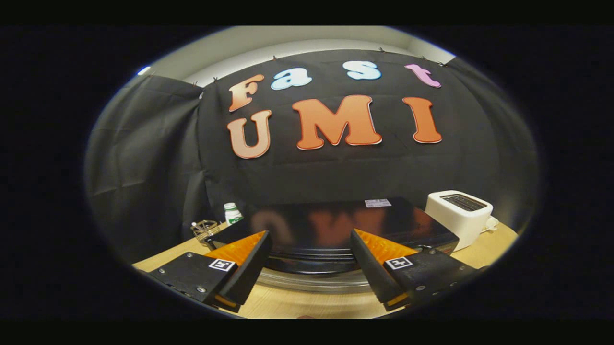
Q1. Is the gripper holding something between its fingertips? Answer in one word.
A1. No

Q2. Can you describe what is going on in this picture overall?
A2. A fisheye view shows two dark gripper fingers with orange inner parts reaching over a light wooden table. On the table are a shiny black box-like object, a white appliance with a dark slotted top, and a small white and green item. Behind them hangs a black cloth with colourful letters spelling "Fast UMI".

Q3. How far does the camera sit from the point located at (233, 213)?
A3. 18.7 inches.

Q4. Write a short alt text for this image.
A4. Fisheye view of a two-fingered gripper facing a glossy black object on a table, with large colourful letters on a black backdrop.

